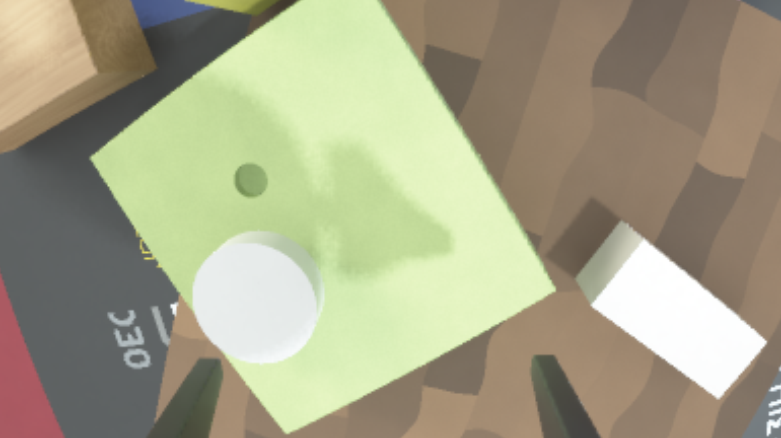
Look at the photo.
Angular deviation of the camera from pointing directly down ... 15 degrees
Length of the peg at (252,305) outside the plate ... 13 millimeters
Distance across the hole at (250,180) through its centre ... 10 millimeters
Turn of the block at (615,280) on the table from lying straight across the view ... 35 degrees
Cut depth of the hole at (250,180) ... 5 millimeters
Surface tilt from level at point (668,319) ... 0 degrees
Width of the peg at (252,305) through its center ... 38 millimeters
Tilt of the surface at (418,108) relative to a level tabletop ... 0 degrees
